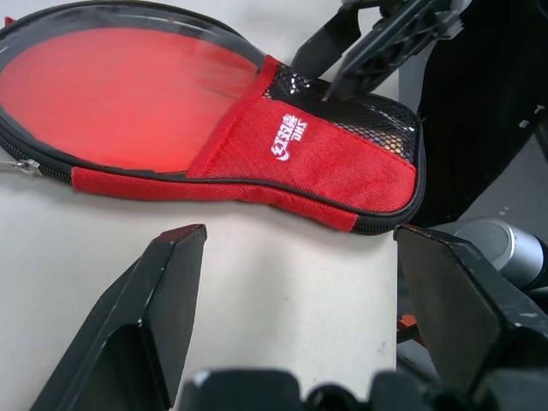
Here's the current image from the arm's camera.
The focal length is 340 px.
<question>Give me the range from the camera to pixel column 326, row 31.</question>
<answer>8.9 in</answer>
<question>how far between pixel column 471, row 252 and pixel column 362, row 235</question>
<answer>4.8 in</answer>
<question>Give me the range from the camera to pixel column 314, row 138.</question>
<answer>7.6 in</answer>
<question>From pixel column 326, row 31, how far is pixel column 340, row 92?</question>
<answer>2.4 in</answer>
